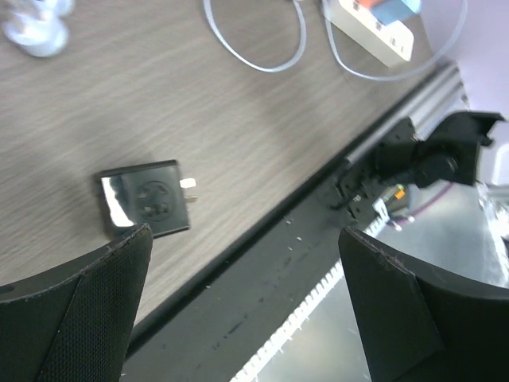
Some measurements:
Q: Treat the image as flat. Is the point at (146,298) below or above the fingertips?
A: below
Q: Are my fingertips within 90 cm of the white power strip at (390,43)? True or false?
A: true
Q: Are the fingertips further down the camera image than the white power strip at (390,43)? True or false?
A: true
